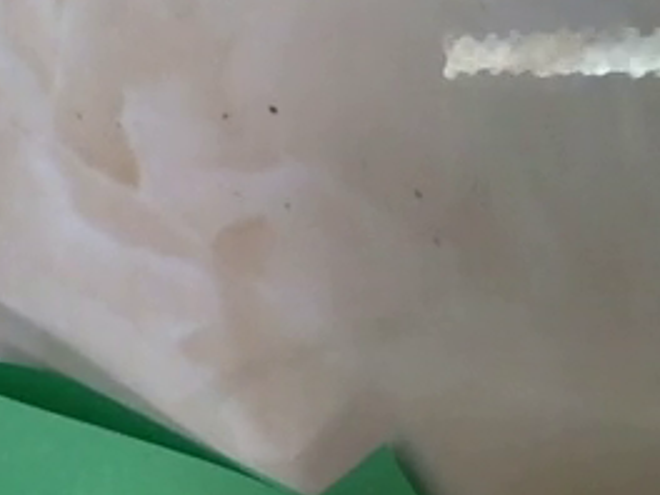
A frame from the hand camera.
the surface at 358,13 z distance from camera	7.7cm
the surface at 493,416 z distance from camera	7.8cm
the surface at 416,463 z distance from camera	8.5cm
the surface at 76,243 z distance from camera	11.1cm
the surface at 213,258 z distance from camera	9.6cm
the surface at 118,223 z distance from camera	10.5cm
